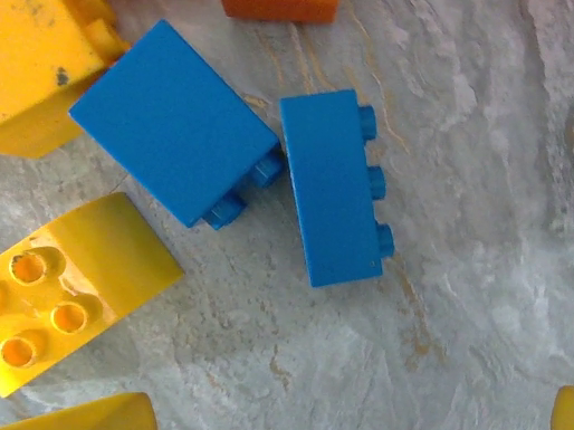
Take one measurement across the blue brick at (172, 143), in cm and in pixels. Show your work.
Actual size ≈ 3.1 cm
Opposite edges: (137, 179), (229, 87)
Apparent size = √((229 − 137)² + (179 − 87)²) = 130 px
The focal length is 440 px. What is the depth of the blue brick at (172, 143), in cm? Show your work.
Depth = focal length × actual size ÷ apparent size = 440 × 3.1 ÷ 130 = 10.5 cm
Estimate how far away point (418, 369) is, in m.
0.152
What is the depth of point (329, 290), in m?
0.145
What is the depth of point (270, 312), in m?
0.143
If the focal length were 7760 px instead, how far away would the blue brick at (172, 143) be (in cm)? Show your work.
Depth = focal length × actual size ÷ apparent size = 7760 × 3.1 ÷ 130 = 185.0 cm
